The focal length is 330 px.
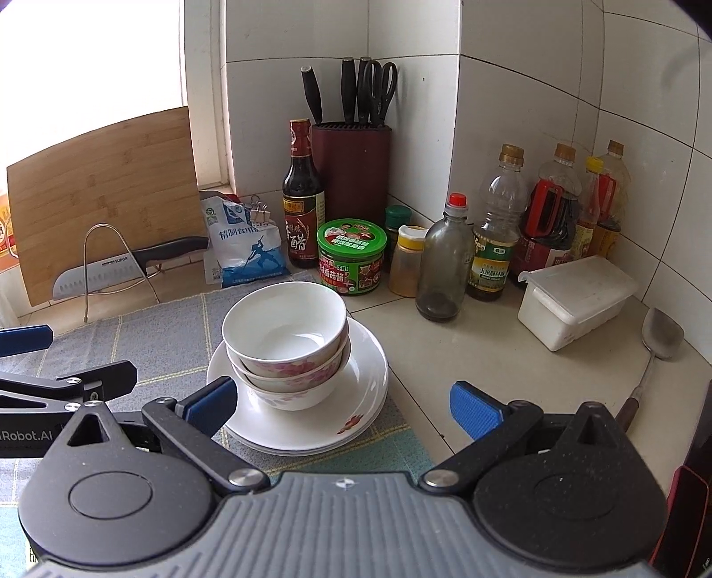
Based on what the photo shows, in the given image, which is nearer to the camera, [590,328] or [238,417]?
[238,417]

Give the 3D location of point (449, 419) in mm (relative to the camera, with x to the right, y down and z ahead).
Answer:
(111, 121, 324)

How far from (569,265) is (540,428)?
48.7 centimetres

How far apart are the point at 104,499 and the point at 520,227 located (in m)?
0.56

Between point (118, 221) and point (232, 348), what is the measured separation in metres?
0.37

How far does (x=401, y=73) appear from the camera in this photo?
1.386ft

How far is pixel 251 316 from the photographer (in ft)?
1.02

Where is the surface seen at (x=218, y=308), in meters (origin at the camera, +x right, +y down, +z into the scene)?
(-0.187, 0.004, 0.468)

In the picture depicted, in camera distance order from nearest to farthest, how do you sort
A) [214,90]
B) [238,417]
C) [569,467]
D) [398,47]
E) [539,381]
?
[569,467]
[238,417]
[539,381]
[398,47]
[214,90]

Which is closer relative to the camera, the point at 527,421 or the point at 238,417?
the point at 527,421

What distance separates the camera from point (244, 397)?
32.7 centimetres

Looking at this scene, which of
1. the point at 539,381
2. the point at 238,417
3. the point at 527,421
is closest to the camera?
the point at 527,421

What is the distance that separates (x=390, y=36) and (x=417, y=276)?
1.335 ft

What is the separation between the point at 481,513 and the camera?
44mm

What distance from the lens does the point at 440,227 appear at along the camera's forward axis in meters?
0.39

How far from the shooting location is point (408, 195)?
51.2cm

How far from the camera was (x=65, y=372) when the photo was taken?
344 mm

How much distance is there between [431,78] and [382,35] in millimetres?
170

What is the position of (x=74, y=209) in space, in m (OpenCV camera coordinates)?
(-0.434, -0.154, 0.383)

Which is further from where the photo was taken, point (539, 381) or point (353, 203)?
point (353, 203)

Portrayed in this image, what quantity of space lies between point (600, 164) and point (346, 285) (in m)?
0.49

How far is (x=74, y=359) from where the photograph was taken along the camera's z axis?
0.37 m

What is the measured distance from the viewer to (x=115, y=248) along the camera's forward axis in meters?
0.43
